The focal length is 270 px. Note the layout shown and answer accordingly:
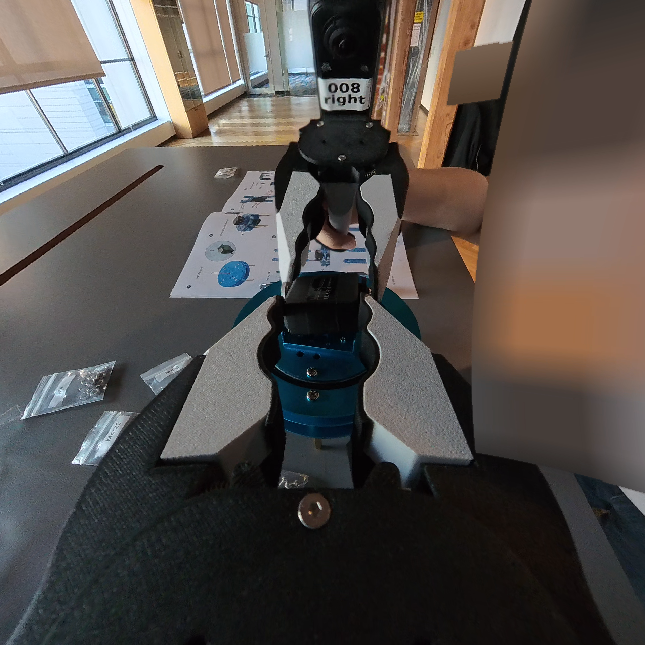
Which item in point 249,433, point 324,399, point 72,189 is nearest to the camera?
point 249,433

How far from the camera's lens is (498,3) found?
3.723 meters

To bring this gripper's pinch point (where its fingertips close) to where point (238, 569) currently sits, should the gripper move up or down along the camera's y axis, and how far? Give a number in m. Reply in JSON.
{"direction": "down", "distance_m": 0.054}

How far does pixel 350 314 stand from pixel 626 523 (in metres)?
0.387

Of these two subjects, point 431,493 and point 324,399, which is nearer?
point 431,493

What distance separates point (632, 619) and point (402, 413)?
0.634ft

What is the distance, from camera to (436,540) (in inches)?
1.82

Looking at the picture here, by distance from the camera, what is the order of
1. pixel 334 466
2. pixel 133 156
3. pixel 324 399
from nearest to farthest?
pixel 324 399
pixel 334 466
pixel 133 156

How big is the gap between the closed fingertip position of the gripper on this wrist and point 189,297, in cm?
22.1

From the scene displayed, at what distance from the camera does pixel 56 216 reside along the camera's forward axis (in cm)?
47.0

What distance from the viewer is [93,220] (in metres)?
0.453

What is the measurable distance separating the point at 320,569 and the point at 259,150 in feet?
2.760

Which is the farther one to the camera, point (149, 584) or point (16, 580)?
point (16, 580)

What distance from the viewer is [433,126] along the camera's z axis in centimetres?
221.0

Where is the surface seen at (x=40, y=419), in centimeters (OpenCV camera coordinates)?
(-22.5, 7.7, 21.6)

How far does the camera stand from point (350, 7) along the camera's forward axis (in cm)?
14.8

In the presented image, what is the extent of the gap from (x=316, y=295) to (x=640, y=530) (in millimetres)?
413

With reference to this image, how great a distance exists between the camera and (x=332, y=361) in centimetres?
15.0

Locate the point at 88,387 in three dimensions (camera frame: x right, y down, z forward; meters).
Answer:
(-0.201, 0.056, 0.232)

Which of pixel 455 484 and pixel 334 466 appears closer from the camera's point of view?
pixel 455 484

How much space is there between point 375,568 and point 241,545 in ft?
0.074

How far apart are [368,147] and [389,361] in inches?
7.60

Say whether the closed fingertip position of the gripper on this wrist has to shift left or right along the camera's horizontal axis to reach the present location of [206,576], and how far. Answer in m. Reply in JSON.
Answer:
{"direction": "left", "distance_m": 0.018}

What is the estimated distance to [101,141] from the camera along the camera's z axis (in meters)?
4.064

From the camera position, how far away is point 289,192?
20.5cm

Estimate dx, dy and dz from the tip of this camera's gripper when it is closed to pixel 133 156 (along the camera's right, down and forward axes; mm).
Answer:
(-487, -412, 544)

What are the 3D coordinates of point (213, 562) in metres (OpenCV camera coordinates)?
(-0.018, 0.039, 0.044)
